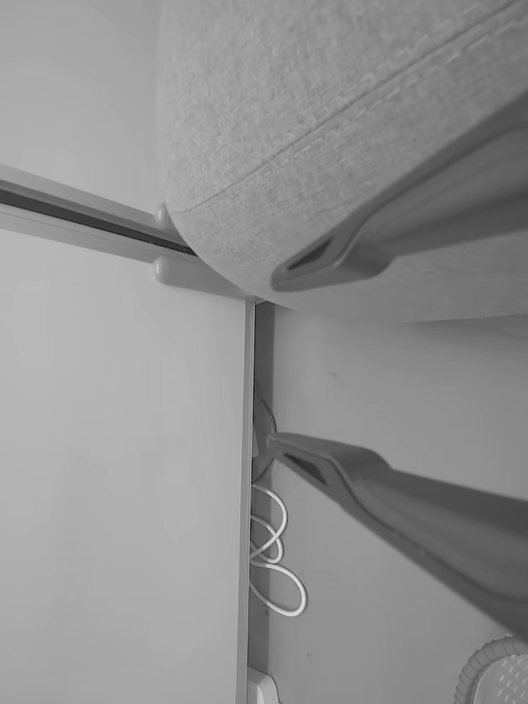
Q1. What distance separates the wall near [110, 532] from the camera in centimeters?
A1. 44.1 cm

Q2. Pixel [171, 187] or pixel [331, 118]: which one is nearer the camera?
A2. pixel [331, 118]

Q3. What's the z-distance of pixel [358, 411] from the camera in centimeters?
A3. 51.1 cm

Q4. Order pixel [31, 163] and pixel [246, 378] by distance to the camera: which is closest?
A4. pixel [31, 163]

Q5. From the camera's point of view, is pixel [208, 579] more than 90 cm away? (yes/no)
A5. no

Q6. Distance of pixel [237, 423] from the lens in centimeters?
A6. 57.6 cm

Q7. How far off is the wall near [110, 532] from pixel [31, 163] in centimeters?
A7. 45.9 cm

